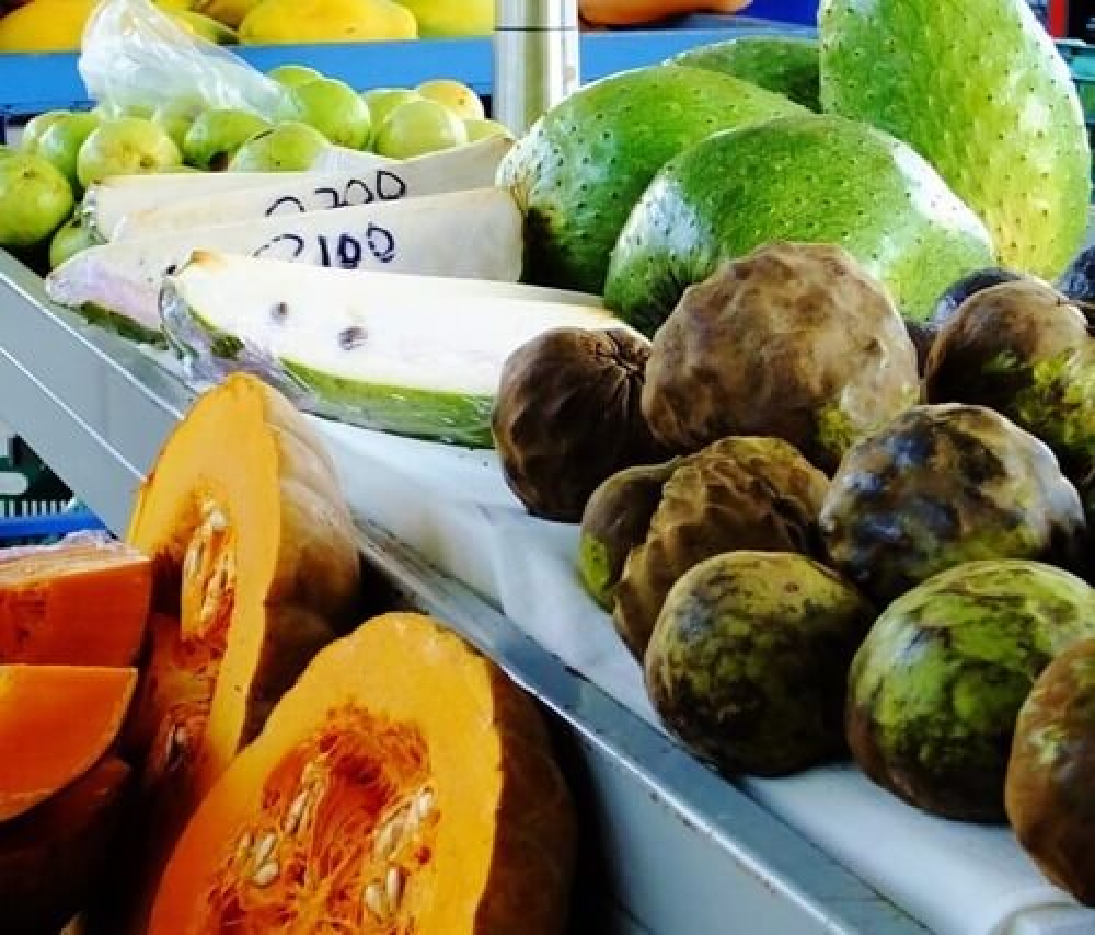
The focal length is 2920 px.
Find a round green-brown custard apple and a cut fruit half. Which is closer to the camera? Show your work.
Round green-brown custard apple: pixel (782, 355), depth ≈ 114.0 cm
Cut fruit half: pixel (305, 241), depth ≈ 165.1 cm
Comparison: 114.0 < 165.1
Answer: round green-brown custard apple
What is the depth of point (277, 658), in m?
1.25
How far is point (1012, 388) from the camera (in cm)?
111.6
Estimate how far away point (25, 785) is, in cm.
123.7
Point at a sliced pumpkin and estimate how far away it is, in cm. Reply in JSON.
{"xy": [233, 581], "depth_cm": 130.1}
